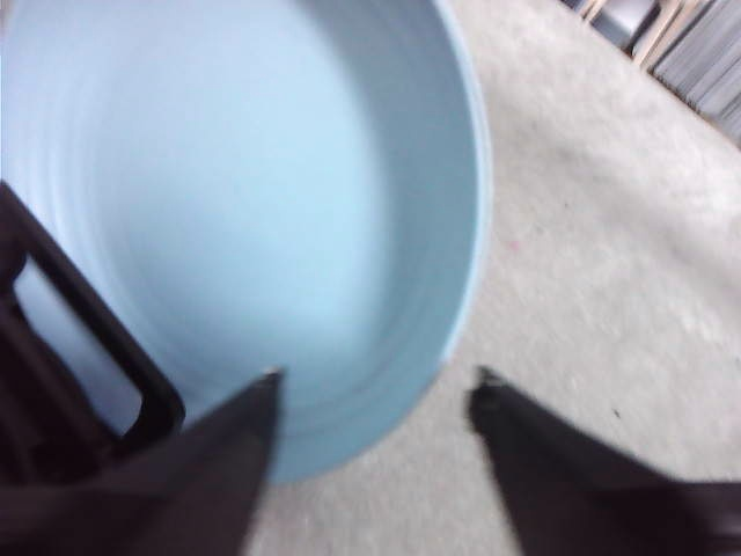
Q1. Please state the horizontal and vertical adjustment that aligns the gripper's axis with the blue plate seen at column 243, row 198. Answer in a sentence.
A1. Aligning the claw with the blue plate seen at column 243, row 198 in the gripper's own frame takes 2.1in left and 1.2in up.

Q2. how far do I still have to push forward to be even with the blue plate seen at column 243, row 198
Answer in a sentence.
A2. The forward offset of the blue plate seen at column 243, row 198 from the gripper's fingertips along the approach axis is 3.6in.

